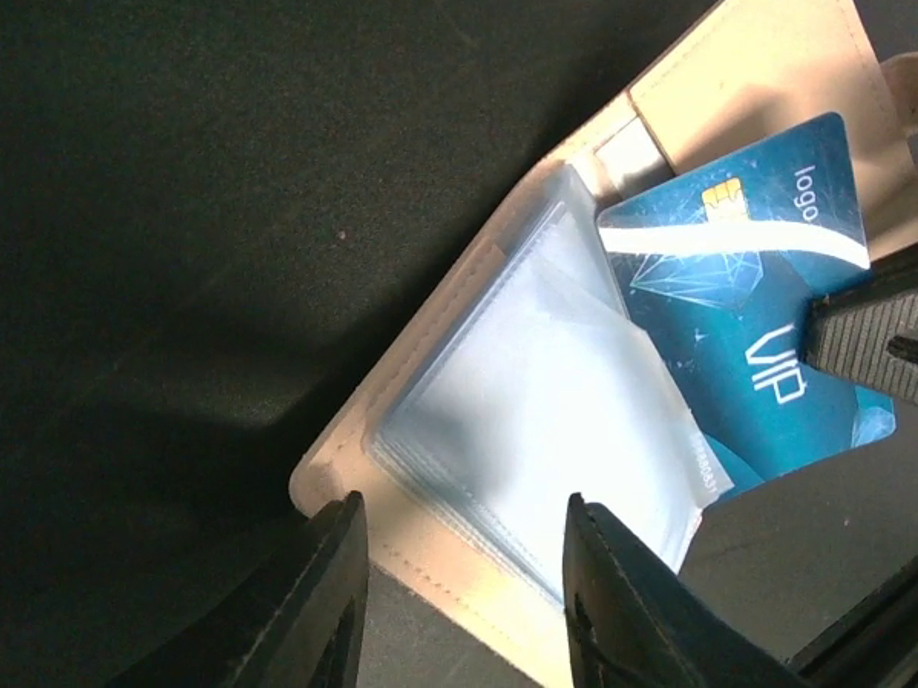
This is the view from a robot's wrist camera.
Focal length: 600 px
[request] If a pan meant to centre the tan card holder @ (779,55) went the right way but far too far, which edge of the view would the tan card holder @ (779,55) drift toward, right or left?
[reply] left
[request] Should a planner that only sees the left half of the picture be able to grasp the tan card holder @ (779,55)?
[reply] no
